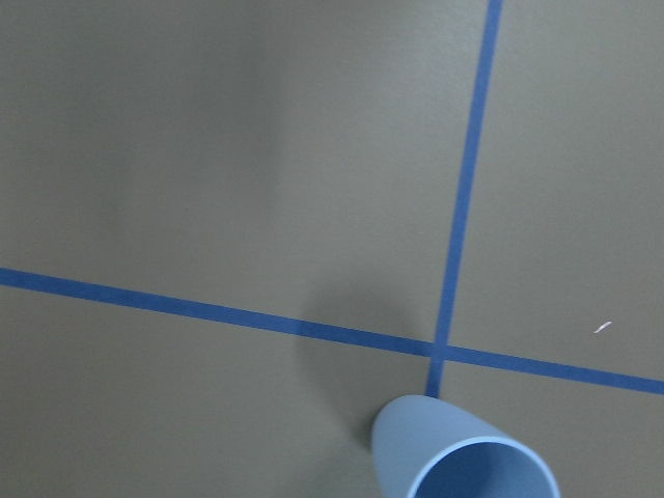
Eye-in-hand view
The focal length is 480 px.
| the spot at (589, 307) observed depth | 34.5 centimetres |
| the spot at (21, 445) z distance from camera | 28.4 centimetres |
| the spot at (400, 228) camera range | 32.1 centimetres |
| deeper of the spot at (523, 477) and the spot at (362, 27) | the spot at (362, 27) |
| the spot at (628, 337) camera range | 35.0 centimetres |
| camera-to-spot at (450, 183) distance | 32.6 centimetres |
